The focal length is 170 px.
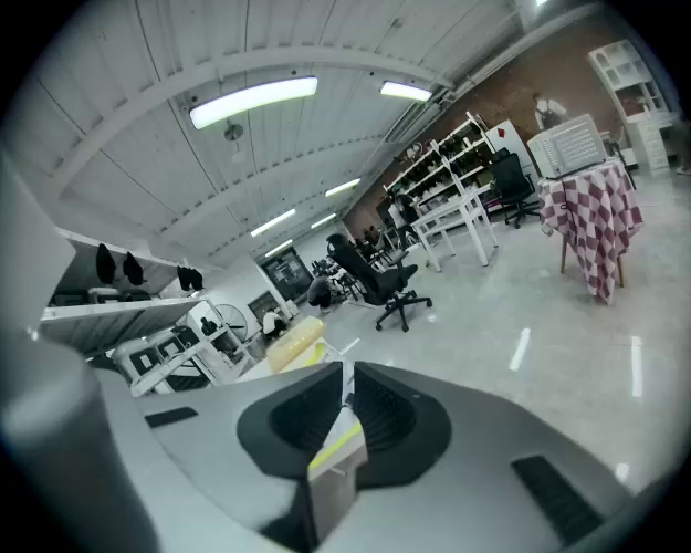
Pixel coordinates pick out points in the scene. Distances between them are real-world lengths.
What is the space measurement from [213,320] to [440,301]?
3109 mm

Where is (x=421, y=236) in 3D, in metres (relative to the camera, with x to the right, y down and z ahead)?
(1.008, -0.537, 2.059)

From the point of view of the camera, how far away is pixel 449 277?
1.86 metres

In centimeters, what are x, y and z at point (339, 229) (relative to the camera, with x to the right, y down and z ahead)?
(-18.6, -156.5, 543.3)

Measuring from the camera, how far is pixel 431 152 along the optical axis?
2787mm

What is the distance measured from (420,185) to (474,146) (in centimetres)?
155.8

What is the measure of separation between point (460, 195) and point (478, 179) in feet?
1.63

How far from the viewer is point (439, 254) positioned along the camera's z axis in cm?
269.9

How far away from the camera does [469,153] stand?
7.361ft

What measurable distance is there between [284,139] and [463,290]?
122.30 inches

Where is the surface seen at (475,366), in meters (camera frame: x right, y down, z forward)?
(0.765, 0.529, 0.753)

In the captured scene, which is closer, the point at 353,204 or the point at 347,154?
the point at 347,154

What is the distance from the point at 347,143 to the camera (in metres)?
2.98

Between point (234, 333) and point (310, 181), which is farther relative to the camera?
point (310, 181)

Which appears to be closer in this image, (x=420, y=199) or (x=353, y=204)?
(x=420, y=199)

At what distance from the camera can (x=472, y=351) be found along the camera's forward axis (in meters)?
0.85

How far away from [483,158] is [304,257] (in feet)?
16.34

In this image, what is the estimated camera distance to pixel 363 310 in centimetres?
257.8

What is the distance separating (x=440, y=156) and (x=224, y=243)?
209.40 inches

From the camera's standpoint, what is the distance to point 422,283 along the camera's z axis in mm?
2158

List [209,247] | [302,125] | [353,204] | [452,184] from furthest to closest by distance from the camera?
1. [353,204]
2. [209,247]
3. [452,184]
4. [302,125]

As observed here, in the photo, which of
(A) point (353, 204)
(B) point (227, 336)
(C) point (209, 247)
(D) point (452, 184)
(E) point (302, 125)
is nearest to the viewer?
(E) point (302, 125)

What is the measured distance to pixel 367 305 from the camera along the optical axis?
2.66m
